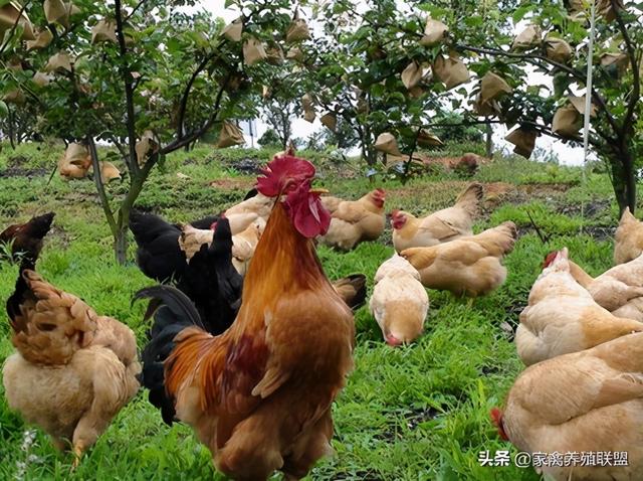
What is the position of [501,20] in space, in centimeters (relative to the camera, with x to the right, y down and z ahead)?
(169, -205, 610)

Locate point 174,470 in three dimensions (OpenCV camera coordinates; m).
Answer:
(-0.69, 1.07, 3.05)

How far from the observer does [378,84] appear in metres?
5.67

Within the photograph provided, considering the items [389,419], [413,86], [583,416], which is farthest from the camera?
[413,86]

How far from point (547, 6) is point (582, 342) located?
2.73 m

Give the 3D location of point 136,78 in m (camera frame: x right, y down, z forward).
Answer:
(-1.73, -1.50, 6.08)

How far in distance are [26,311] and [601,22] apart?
5038mm

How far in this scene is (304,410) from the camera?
8.30ft

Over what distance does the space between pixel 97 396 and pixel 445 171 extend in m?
10.3

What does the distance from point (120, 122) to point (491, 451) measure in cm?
484

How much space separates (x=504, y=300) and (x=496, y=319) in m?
0.42

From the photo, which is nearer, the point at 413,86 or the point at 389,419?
the point at 389,419

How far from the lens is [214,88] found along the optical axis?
22.1 ft

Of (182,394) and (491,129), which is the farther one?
(491,129)

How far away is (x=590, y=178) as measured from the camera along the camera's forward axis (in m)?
10.5

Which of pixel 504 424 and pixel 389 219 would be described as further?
pixel 389 219

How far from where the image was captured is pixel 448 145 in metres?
16.1

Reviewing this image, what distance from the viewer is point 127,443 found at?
3488mm

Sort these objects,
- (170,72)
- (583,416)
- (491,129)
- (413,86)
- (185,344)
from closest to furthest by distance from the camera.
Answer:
1. (583,416)
2. (185,344)
3. (413,86)
4. (170,72)
5. (491,129)

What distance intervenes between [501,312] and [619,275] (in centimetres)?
142

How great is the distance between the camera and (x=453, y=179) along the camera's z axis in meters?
11.6

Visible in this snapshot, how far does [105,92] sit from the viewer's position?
5.89 metres

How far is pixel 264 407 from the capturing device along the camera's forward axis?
2.54m
